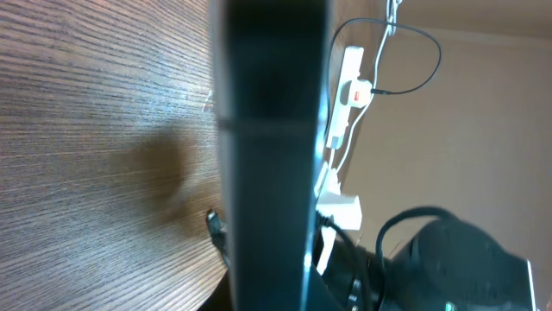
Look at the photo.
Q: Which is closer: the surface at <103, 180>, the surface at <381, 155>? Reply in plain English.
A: That's the surface at <103, 180>.
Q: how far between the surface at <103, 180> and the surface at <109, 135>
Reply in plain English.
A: roughly 26 millimetres
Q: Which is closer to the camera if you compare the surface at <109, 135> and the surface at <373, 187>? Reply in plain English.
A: The nearer one is the surface at <109, 135>.
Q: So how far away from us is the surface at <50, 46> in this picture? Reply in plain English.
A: Approximately 114 millimetres.
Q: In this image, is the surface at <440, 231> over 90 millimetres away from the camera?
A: Yep
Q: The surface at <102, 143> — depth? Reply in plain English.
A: The surface at <102, 143> sits about 147 millimetres away.
